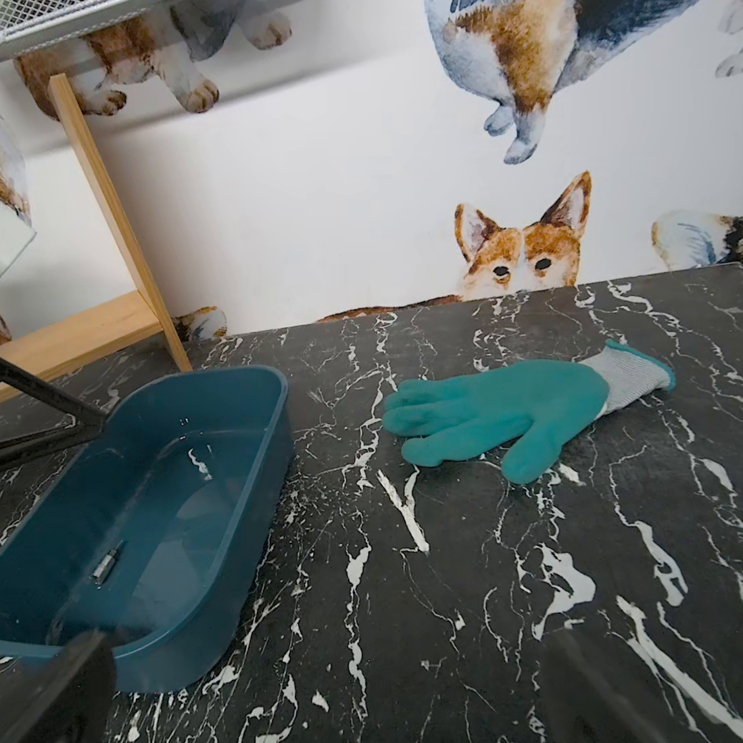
Question: If air were blown at the dark blue storage box at pixel 170,488 from the photo's middle outward, which way would the dark blue storage box at pixel 170,488 be pushed, left or right?
A. right B. left
Answer: B

Question: Taking min over x of the image's centre point and the glove at pixel 535,401, which would be picked, the object or the centre?
A. the object B. the centre
Answer: B

Question: After turning this image 90 degrees to the right, is the glove at pixel 535,401 in the bottom or top half?
A. bottom B. top
Answer: A

